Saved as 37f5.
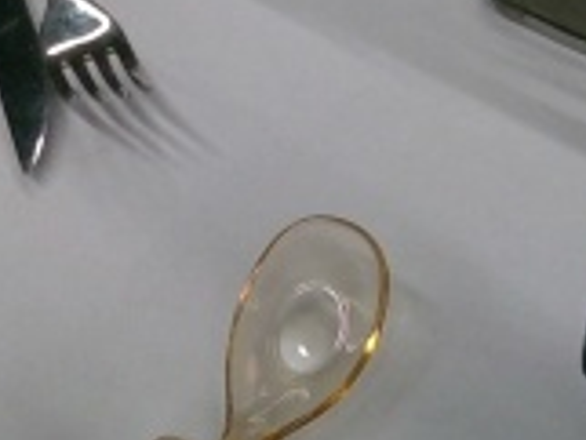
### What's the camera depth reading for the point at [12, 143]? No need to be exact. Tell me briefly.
Somewhere near 189 mm.

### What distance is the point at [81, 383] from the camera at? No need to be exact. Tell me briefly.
Estimated at 153 mm.

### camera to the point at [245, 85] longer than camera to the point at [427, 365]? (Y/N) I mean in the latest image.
Y.

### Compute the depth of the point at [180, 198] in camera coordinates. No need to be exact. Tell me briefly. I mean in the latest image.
I'd say 181 mm.

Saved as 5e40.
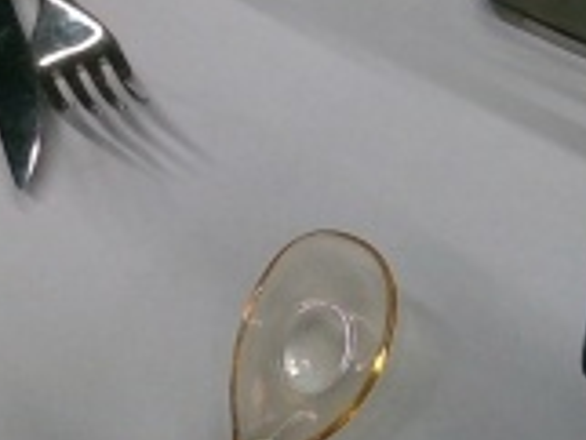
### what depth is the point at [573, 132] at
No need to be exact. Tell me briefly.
196 mm or so.

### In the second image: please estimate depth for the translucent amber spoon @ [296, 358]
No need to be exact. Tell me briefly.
I'd say 158 mm.

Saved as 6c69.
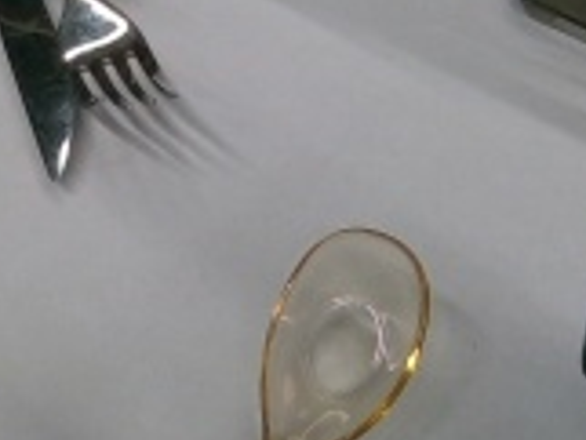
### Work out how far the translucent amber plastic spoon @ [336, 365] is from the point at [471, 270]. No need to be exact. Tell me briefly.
I'd say 36 mm.

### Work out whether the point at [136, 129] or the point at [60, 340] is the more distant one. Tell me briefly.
Looks like the point at [136, 129].

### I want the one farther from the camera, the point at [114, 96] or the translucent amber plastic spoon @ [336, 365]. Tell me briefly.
The point at [114, 96] is the more distant one.

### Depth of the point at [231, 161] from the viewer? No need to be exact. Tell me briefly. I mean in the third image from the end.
I'd estimate 188 mm.

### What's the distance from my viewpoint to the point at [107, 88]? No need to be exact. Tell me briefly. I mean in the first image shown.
Maybe 201 mm.

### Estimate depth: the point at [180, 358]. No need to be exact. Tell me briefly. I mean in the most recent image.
About 156 mm from the camera.

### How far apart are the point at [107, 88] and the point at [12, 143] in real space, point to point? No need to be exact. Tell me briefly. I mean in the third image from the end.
They're about 29 mm apart.

